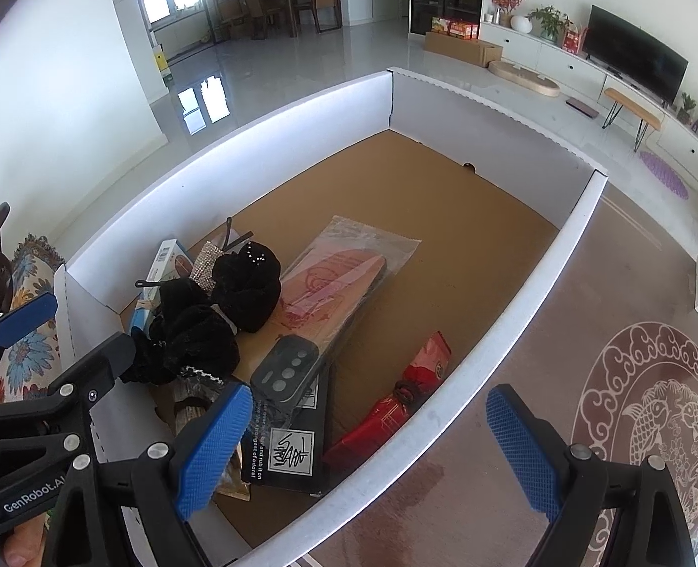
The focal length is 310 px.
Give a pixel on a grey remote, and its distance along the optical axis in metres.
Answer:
[287, 367], 0.199 metres

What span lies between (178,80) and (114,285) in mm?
3756

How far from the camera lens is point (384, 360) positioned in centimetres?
23.7

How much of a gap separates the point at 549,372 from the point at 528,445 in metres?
0.195

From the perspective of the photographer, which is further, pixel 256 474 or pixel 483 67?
pixel 483 67

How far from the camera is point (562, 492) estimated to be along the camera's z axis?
48 mm

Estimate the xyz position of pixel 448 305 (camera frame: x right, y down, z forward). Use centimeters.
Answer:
(8.6, 1.9, 25.8)

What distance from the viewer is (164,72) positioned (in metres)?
2.484

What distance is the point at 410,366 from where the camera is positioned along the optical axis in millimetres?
213

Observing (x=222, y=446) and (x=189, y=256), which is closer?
(x=222, y=446)

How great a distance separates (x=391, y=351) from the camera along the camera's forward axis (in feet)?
0.789

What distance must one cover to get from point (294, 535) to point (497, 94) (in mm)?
2312

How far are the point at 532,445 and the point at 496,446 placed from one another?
161 millimetres

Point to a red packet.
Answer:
[392, 407]

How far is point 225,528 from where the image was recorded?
16.2cm

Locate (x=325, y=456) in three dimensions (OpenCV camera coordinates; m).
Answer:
(-0.017, 0.114, 0.182)

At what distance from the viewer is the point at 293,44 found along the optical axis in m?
2.712

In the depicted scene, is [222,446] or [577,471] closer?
[577,471]

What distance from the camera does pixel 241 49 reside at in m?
2.893
